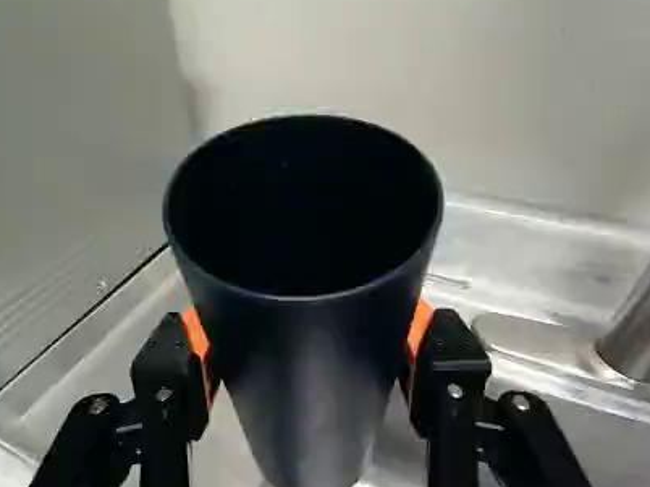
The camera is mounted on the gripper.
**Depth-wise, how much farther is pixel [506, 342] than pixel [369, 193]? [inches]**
Roughly 9.6 inches.

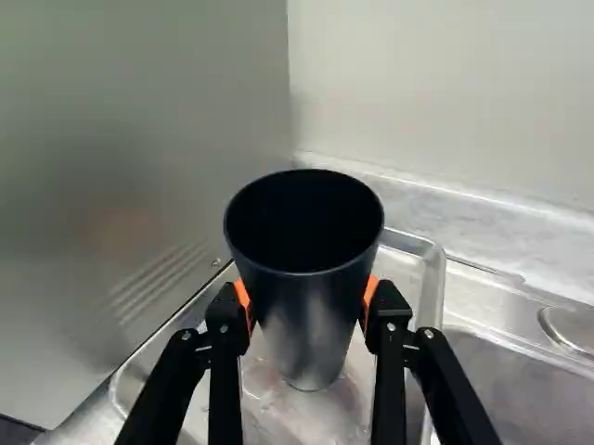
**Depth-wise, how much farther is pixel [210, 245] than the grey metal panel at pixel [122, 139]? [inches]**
Roughly 3.7 inches.

